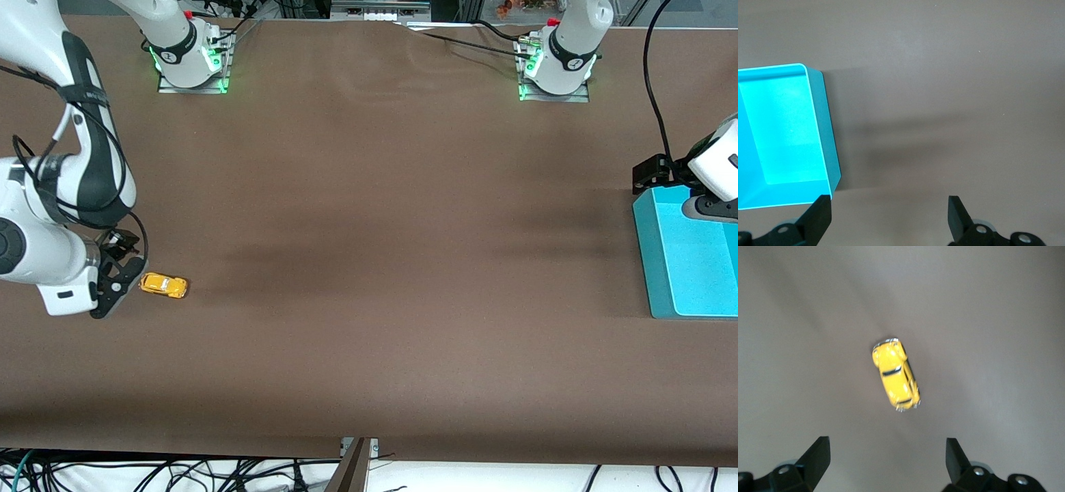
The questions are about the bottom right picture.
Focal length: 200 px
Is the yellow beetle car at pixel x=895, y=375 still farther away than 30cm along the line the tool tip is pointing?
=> nope
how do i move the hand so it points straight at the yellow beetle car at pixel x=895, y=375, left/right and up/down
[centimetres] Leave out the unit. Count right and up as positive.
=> 0.2, 3.8
